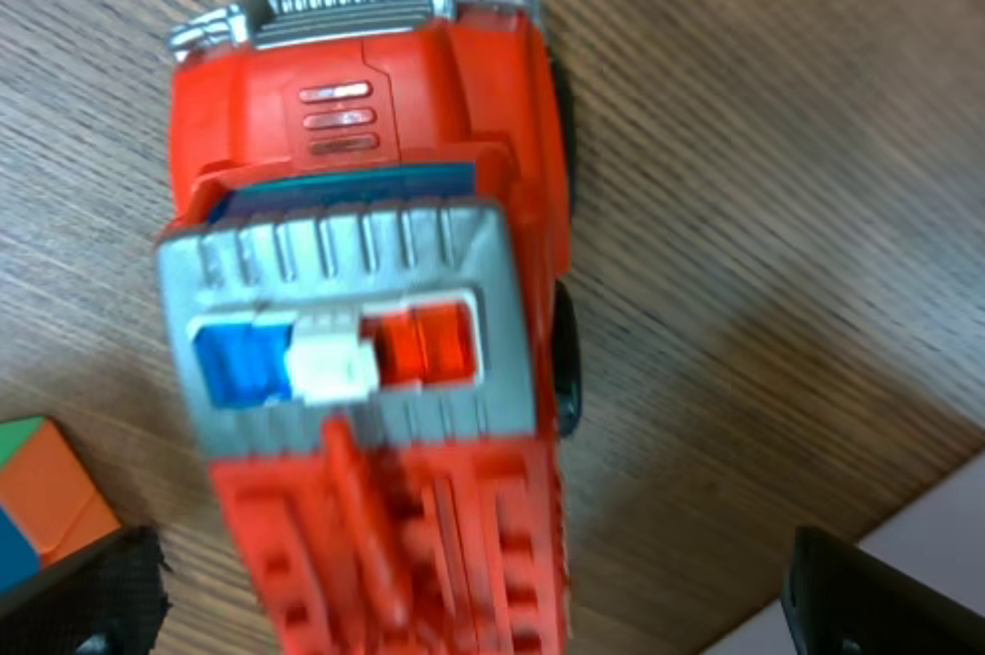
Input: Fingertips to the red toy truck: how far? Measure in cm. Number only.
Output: 5.0
